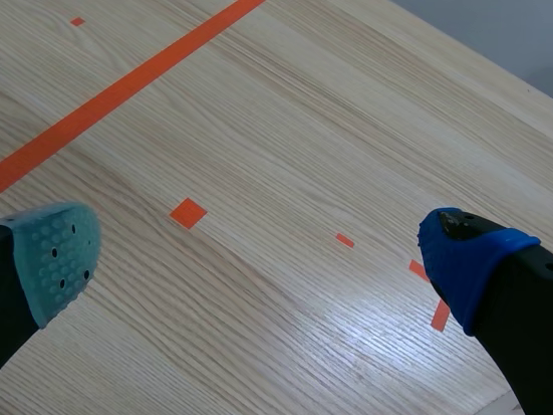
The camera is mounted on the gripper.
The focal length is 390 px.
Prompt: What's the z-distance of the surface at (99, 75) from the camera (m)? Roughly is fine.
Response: 0.33 m.

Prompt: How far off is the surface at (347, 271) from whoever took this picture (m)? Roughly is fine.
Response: It's about 0.29 m away.

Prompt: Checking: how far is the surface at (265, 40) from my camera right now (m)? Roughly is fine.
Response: Depth: 0.40 m.

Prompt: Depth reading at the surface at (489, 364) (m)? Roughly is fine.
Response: It's about 0.28 m away.

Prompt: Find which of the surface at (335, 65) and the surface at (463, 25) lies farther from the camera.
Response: The surface at (463, 25) is the more distant one.

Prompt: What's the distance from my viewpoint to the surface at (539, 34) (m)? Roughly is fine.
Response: Close to 1.15 m.

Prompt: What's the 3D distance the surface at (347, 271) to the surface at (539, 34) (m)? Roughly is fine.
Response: Close to 1.28 m.

